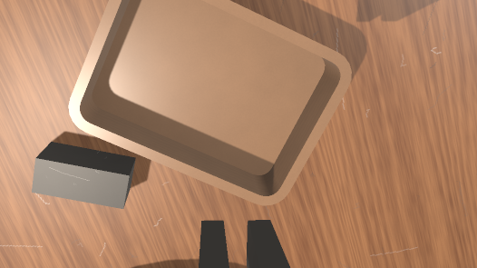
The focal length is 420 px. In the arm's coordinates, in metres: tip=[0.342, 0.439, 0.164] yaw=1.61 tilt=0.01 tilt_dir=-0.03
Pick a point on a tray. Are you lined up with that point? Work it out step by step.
Tray: at (206, 85)
Spot straight below the gripper: (213, 101)
Offset right in the picture ≈ -0.005 m
Offset up in the picture ≈ 0.010 m
Picture right, in the arm's axes = (cos(yaw), sin(yaw)) = (cos(1.61), sin(1.61)) = (-0.039, 0.999)
Picture up, in the arm's axes = (-sin(yaw), cos(yaw)) = (-0.999, -0.039)
Move = offset right × picture right + offset up × picture up = -0.005 × (-0.039, 0.999) + 0.010 × (-0.999, -0.039) = (-0.010, -0.005) m
Target = tip + move = (0.342, 0.439) + (-0.010, -0.005) = (0.332, 0.434) m
Length of the move = √((-0.010)² + (-0.005)²) = 0.011 m
Lined up (within 0.02 m)? 0.011 < 0.02, so yes
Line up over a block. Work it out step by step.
Block: at (83, 174)
Spot straight below the gripper: (213, 101)
Offset right in the picture ≈ -0.076 m
Offset up in the picture ≈ -0.037 m
Picture right, in the arm's axes = (cos(yaw), sin(yaw)) = (cos(1.61), sin(1.61)) = (-0.039, 0.999)
Picture up, in the arm's axes = (-sin(yaw), cos(yaw)) = (-0.999, -0.039)
Move = offset right × picture right + offset up × picture up = -0.076 × (-0.039, 0.999) + (-0.037) × (-0.999, -0.039) = (0.040, -0.074) m
Target = tip + move = (0.342, 0.439) + (0.040, -0.074) = (0.382, 0.365) m
Length of the move = √(0.040² + (-0.074)²) = 0.084 m
Lined up to begin with (within 0.02 m)? 0.084 ≥ 0.02, so no
